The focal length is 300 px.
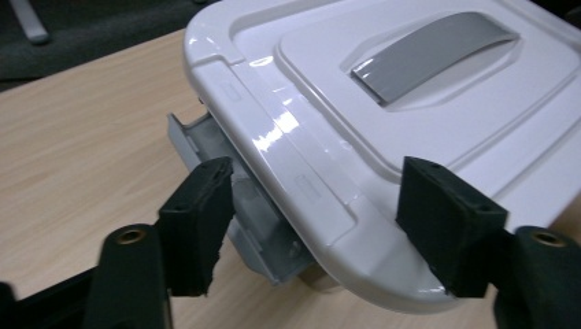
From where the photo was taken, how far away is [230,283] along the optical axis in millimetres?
207

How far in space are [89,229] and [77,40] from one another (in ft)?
4.890

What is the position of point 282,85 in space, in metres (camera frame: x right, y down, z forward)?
(-0.004, -0.045, 0.169)

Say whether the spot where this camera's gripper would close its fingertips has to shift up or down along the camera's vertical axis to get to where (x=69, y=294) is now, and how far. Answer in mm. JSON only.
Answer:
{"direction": "down", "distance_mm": 20}

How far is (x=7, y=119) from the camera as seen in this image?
10.36 inches

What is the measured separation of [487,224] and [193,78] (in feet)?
0.463

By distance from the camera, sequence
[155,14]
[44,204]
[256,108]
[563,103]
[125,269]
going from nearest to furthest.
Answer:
[125,269] < [256,108] < [563,103] < [44,204] < [155,14]

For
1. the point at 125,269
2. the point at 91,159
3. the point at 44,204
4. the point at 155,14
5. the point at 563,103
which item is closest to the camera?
the point at 125,269

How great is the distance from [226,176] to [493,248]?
7.4cm

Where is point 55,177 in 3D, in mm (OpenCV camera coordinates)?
(-189, 10, 237)

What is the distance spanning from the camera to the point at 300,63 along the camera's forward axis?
0.173m

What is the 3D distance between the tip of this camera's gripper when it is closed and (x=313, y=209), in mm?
18

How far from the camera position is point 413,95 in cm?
16.6

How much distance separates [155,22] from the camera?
4.790ft

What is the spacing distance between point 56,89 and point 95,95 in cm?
3.7

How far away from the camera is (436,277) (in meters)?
0.082

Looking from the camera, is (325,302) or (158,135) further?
(158,135)

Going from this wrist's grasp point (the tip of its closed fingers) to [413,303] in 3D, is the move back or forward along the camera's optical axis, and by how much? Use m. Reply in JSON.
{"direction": "back", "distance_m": 0.027}

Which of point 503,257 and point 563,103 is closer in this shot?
point 503,257

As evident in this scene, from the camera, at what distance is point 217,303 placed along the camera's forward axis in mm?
199

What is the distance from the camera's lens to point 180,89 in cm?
31.0

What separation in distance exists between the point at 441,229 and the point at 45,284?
0.239 metres

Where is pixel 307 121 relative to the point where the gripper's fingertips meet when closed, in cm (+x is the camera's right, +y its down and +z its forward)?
(-0.1, -3.0, 3.9)

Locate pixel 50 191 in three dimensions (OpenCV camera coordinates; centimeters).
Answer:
(-18.8, 2.1, 23.0)

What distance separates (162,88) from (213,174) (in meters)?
0.258

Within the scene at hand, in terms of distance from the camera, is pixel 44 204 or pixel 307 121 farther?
pixel 44 204

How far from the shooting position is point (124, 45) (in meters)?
1.328
